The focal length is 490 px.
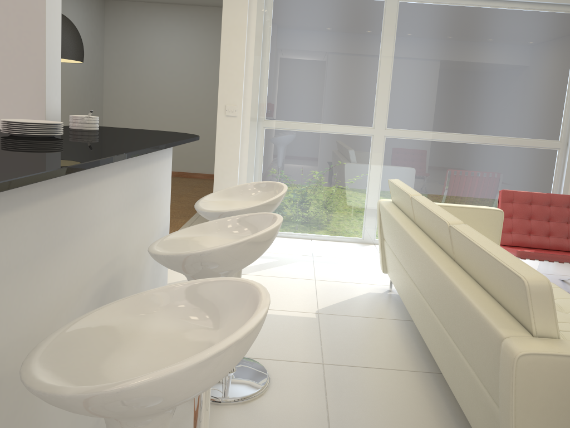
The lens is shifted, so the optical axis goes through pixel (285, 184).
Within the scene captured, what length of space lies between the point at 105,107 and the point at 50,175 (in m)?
8.96

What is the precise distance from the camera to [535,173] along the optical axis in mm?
5291

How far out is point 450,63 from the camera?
5154 millimetres

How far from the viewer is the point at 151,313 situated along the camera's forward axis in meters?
1.10

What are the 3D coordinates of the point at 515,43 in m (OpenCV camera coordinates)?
(2.39, -1.47, 5.11)

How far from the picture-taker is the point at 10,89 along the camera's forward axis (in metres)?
2.40

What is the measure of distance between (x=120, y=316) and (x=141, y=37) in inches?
351

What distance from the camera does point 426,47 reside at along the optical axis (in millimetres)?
5135

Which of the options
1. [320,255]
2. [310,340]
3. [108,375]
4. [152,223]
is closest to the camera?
[108,375]

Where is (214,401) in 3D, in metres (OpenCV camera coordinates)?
(-0.33, 1.01, 2.30)

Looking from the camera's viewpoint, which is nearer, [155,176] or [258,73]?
[155,176]

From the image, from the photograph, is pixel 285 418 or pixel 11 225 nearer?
pixel 11 225

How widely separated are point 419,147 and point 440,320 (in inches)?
128

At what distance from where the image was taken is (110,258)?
1.70 meters

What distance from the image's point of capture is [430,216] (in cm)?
261

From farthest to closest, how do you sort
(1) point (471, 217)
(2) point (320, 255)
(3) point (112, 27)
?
(3) point (112, 27) → (2) point (320, 255) → (1) point (471, 217)

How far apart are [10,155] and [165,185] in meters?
1.14

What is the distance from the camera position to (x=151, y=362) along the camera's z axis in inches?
36.0

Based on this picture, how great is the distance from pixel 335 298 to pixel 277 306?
49cm

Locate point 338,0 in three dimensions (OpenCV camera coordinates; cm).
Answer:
(56, -190, 510)

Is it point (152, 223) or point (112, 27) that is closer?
point (152, 223)

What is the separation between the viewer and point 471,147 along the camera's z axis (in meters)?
5.27

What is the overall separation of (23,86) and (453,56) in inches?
165
